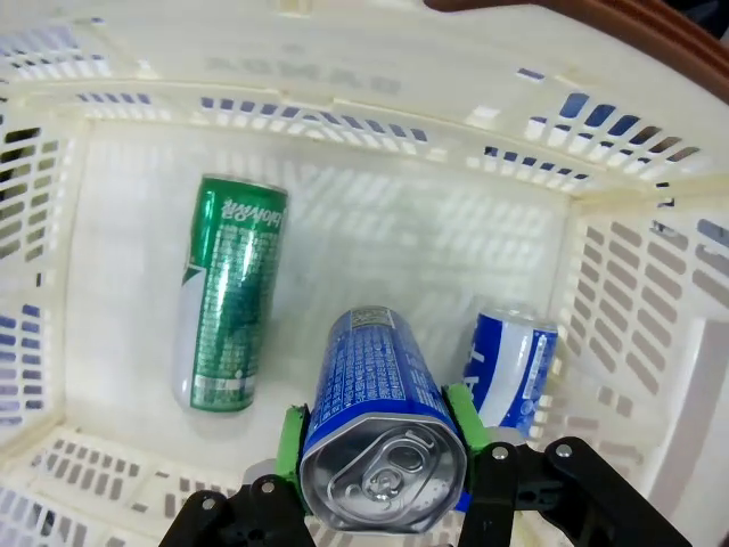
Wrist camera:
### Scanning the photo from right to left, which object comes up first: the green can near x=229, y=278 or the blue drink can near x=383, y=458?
the blue drink can

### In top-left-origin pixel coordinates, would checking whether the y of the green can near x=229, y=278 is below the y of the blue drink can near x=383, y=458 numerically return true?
yes

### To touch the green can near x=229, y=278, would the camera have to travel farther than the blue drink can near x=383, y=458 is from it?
yes

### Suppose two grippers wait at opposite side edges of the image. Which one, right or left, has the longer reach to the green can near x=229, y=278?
right

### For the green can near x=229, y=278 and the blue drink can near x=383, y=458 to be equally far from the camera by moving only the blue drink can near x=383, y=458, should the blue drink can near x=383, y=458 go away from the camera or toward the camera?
away from the camera

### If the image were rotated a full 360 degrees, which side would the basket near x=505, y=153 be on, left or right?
right

